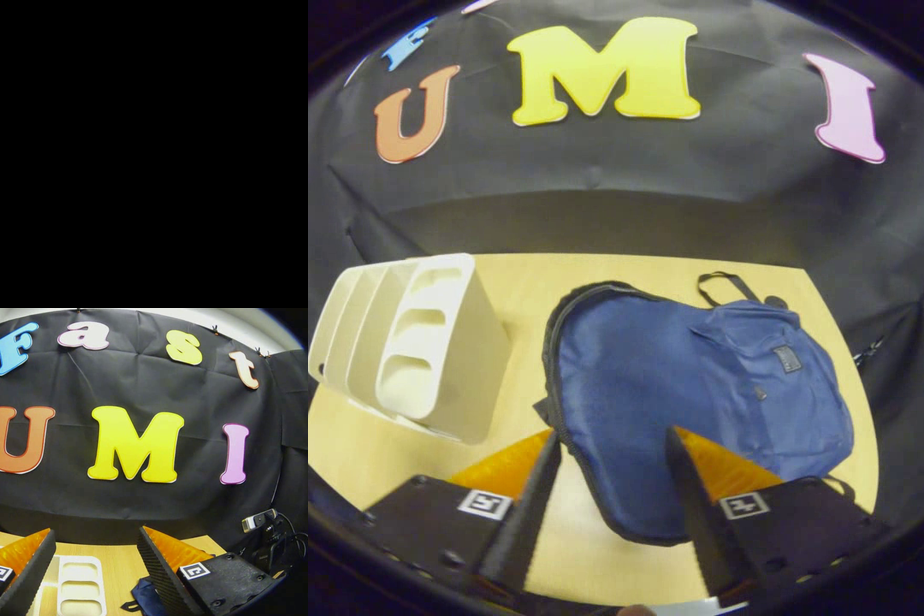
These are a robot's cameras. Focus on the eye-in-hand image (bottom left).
please estimate depth for the spot at pixel column 182, row 525
Answer in mm.
684 mm
please estimate depth for the spot at pixel column 7, row 424
Answer in mm.
386 mm
please estimate depth for the spot at pixel column 144, row 357
Answer in mm.
523 mm
please estimate depth for the spot at pixel column 106, row 423
Answer in mm.
511 mm
